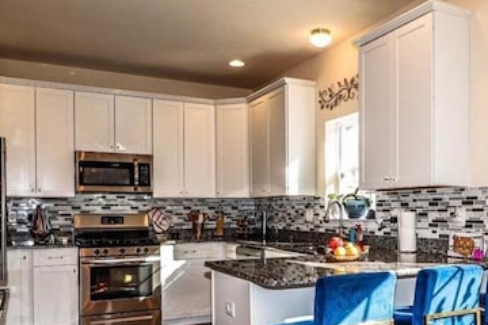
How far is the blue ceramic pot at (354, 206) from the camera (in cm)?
422.7
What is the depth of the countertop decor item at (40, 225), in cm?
511.3
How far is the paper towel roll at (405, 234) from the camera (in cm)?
365.0
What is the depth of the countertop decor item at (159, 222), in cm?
583.2
